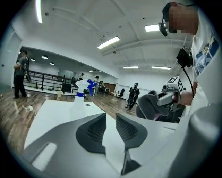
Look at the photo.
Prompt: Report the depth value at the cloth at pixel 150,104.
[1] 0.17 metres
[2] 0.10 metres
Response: 1

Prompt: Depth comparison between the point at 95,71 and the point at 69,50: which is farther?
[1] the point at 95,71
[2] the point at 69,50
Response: 1

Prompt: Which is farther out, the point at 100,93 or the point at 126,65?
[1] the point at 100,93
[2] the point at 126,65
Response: 1

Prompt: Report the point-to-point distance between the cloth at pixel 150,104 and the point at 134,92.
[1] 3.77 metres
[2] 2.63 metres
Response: 2

